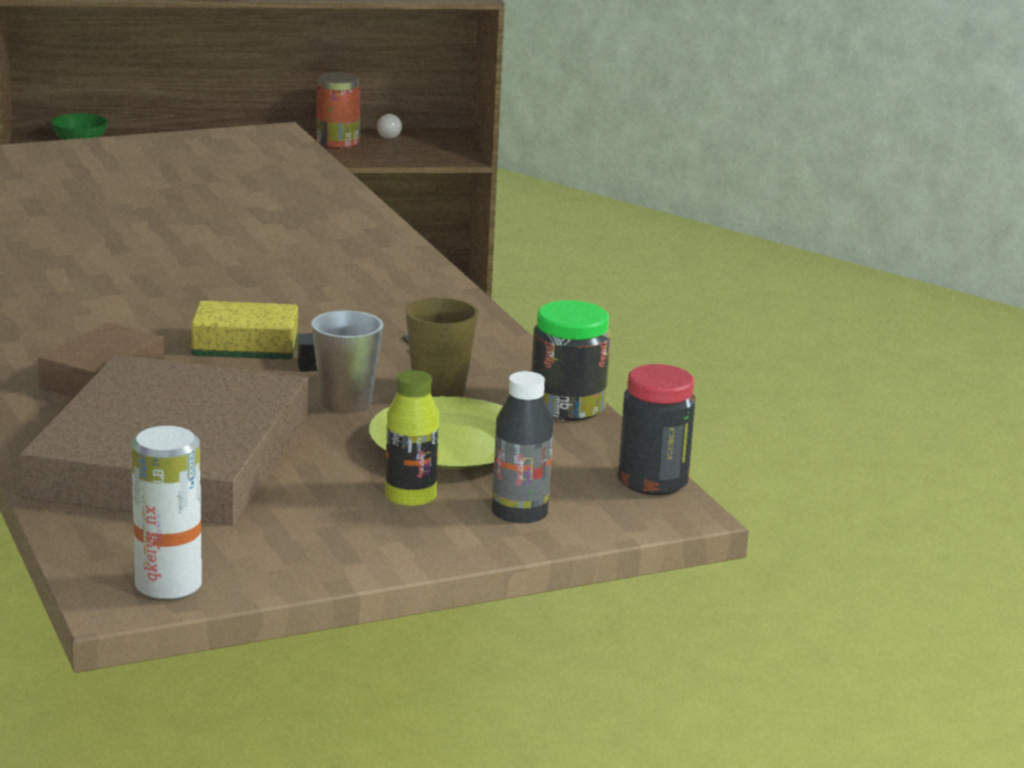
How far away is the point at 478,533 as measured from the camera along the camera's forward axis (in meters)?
1.855

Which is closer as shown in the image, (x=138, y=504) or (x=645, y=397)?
(x=138, y=504)

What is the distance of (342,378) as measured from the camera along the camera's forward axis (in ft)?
6.729

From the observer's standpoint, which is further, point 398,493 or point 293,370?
point 293,370

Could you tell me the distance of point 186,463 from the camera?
167.8 centimetres

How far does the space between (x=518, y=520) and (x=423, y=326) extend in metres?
0.271

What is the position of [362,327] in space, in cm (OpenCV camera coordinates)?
(-14.5, -5.5, 209.0)

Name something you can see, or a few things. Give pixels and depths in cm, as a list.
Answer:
- cup (442, 342): 206.5 cm
- sponge (244, 330): 217.1 cm

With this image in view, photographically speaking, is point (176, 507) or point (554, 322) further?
point (554, 322)

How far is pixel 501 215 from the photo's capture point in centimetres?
512.9

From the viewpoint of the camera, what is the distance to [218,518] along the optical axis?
72.69 inches

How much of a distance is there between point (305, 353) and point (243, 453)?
0.286 meters

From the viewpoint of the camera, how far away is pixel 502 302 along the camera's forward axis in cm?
460.7

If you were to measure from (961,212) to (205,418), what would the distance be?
3094 mm

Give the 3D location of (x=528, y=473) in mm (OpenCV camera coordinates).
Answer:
(14, 77, 1856)

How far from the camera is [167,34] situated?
3670 millimetres

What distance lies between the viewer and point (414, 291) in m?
2.377

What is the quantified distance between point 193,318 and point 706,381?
7.204 ft
